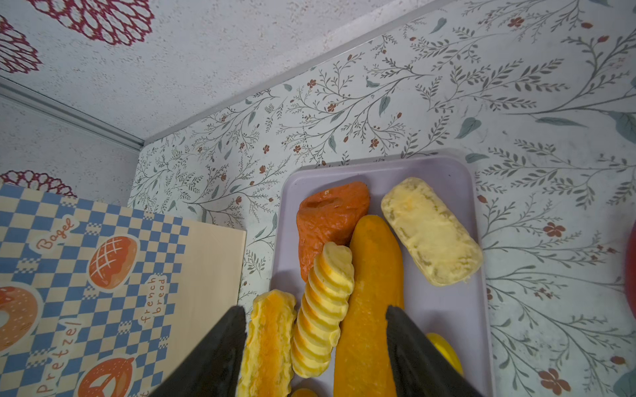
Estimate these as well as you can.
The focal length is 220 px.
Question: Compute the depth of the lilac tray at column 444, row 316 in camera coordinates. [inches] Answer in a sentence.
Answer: The lilac tray at column 444, row 316 has a depth from the camera of 9.4 inches.

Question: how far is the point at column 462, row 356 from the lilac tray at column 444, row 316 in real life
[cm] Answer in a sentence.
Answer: The 3D distance between the lilac tray at column 444, row 316 and the point at column 462, row 356 comes to 3.5 centimetres.

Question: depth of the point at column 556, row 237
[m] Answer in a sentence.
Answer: The distance from the camera to the point at column 556, row 237 is 0.218 metres.

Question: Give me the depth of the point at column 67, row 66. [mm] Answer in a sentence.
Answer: The point at column 67, row 66 lies at roughly 480 millimetres from the camera.

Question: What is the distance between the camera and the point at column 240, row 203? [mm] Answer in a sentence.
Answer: Seen from the camera, the point at column 240, row 203 lies at a depth of 432 millimetres.

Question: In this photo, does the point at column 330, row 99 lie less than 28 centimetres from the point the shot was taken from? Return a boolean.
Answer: False

